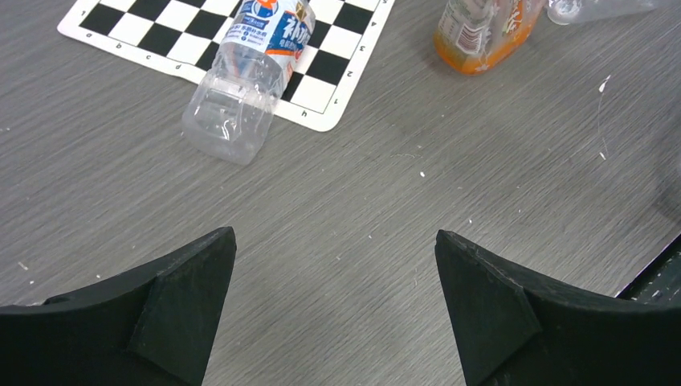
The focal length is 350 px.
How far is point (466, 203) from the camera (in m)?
0.328
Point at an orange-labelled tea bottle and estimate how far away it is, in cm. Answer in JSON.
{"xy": [486, 27], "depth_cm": 30.7}
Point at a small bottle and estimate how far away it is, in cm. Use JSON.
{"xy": [228, 114], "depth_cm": 28.6}
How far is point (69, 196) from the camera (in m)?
0.322
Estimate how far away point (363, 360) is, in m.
0.283
